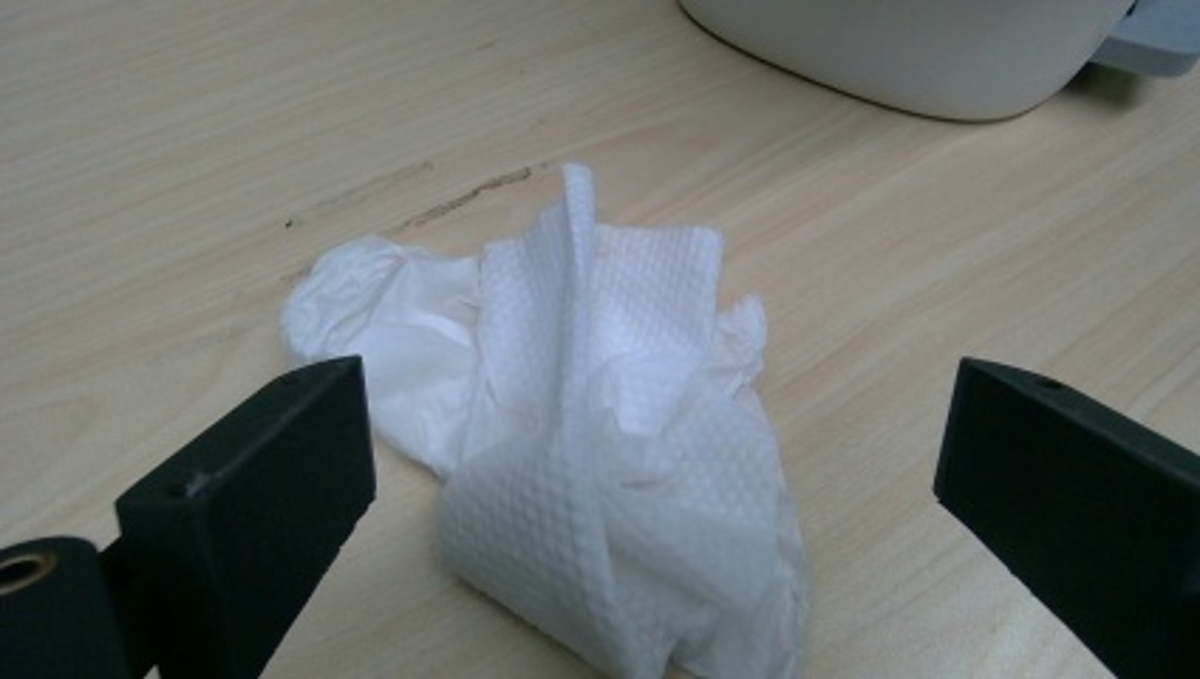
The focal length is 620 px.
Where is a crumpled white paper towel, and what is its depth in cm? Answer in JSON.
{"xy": [609, 437], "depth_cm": 14.4}
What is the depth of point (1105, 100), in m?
0.249
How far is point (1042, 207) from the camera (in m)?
0.218
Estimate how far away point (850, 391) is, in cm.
17.9
